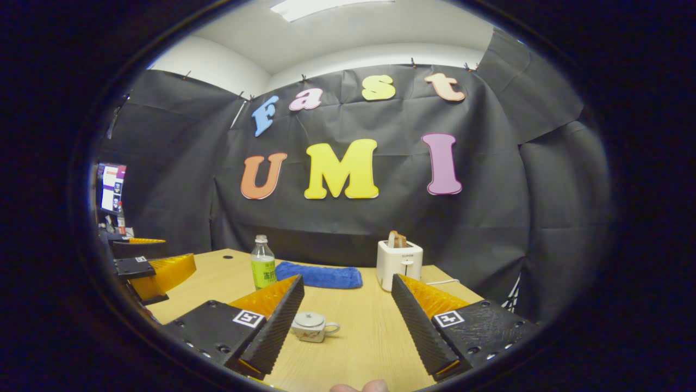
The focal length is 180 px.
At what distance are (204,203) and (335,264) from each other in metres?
0.988

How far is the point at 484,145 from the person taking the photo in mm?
588

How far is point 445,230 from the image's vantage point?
64.3 centimetres

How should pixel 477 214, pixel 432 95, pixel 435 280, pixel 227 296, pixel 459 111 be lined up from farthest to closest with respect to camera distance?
1. pixel 432 95
2. pixel 459 111
3. pixel 477 214
4. pixel 435 280
5. pixel 227 296

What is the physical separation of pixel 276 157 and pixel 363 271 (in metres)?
0.810

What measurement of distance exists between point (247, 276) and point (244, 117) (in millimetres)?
1288

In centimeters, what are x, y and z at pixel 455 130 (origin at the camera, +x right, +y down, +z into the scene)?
(49.5, -37.2, 63.4)

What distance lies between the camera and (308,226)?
773 mm

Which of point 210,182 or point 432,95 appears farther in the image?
point 210,182

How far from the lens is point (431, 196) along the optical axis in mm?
653

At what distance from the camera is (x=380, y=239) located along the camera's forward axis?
2.313 feet

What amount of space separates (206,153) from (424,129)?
1388mm

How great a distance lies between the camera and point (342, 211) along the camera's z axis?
2.485ft

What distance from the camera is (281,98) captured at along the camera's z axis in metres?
0.994

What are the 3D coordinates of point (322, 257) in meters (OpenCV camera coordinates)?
(-0.128, 0.301, 0.753)

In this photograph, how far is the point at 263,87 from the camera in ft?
5.416

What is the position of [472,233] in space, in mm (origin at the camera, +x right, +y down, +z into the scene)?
(524, 162, 589)

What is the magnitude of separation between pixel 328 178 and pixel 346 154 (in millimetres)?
152

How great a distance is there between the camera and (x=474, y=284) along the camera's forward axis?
1.754ft

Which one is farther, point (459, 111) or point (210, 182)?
point (210, 182)

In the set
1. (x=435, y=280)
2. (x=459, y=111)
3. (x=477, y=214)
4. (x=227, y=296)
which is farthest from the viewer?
(x=459, y=111)

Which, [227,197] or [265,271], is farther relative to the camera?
[227,197]

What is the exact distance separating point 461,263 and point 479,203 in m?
0.303
